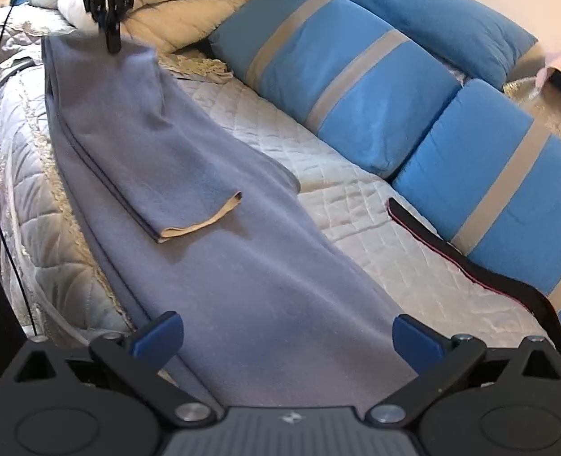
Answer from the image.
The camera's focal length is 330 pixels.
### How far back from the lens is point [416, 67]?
The camera is 0.621 m from point [416, 67].

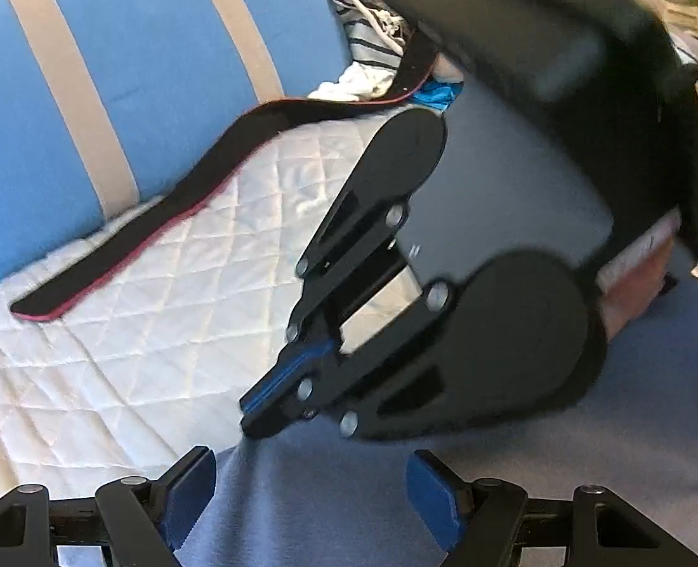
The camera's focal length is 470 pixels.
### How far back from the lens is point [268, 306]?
The camera is 0.312 m from point [268, 306].

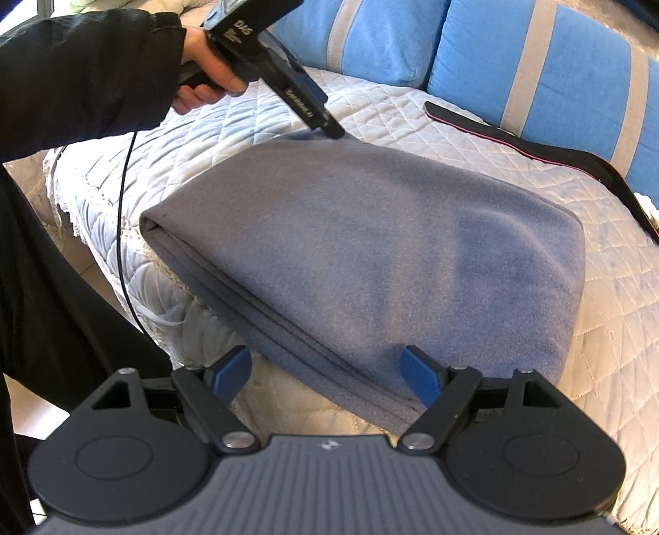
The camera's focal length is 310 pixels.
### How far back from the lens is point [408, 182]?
The camera is 0.204 m from point [408, 182].

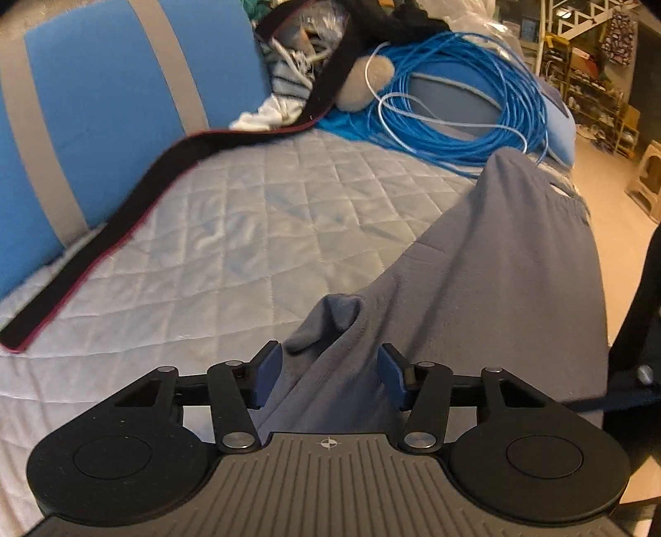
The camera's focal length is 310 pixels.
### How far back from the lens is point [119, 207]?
The camera is 0.304 m from point [119, 207].

